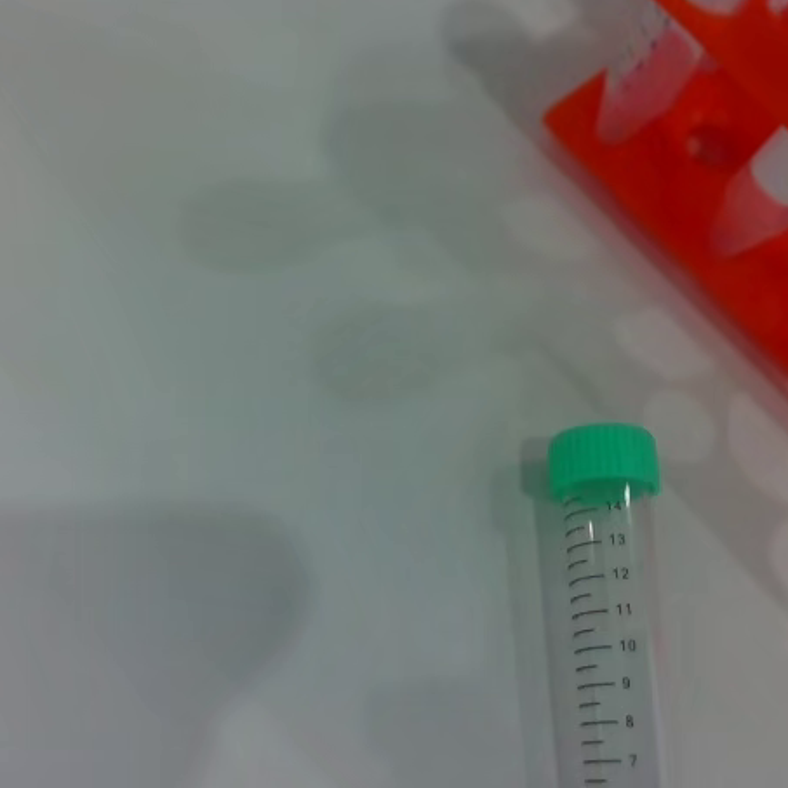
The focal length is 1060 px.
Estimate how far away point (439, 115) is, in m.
0.241
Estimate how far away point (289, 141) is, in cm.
23.0
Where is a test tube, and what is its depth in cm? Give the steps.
Pixel: (604, 470)
Edges: (546, 607), (654, 605)
Apparent size = √((654 - 546)² + (607 - 605)²) = 108 px
True size ≈ 2.1 cm
Depth = focal length · true size / apparent size = 1060 · 2.1 / 108 = 20.6 cm
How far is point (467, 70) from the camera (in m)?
0.248
